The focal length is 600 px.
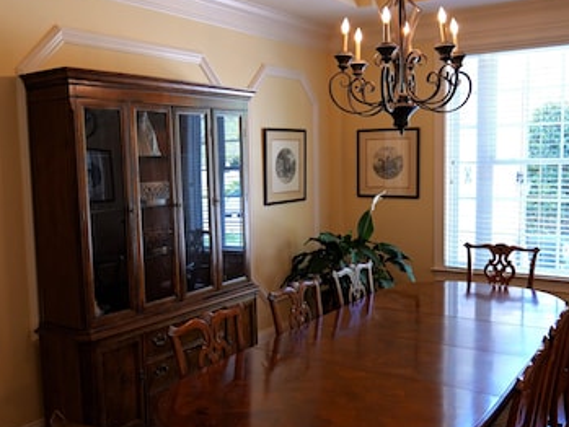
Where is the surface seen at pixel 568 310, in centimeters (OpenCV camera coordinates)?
(110, 38, 234)

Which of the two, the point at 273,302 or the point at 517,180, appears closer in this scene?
the point at 273,302

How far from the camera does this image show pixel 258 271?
4.71m

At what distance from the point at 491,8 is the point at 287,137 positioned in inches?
73.6

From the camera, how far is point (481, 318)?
2.94 m

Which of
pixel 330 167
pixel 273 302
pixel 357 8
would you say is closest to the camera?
pixel 273 302

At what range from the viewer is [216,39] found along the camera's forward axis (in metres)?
4.24

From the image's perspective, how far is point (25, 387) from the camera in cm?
309

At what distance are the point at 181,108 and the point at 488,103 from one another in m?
2.69

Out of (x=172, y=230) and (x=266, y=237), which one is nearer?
(x=172, y=230)

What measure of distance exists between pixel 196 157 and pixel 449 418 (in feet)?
7.41

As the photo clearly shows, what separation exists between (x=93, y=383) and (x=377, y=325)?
142cm

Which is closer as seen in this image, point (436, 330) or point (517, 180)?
point (436, 330)

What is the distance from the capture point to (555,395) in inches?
97.6

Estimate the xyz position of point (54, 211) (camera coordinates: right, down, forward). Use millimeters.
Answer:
(-1158, -12, 2986)

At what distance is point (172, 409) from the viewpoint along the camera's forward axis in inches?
75.6

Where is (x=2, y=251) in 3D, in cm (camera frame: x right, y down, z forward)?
(-142, 19, 298)

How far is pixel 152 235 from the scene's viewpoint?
329 cm

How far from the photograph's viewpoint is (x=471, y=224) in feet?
16.6

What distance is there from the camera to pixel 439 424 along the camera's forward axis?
1781 millimetres

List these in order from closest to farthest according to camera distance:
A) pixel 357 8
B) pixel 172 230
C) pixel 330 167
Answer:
pixel 172 230, pixel 357 8, pixel 330 167

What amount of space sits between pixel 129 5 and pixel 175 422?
104 inches

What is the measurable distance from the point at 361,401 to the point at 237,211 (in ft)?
7.00
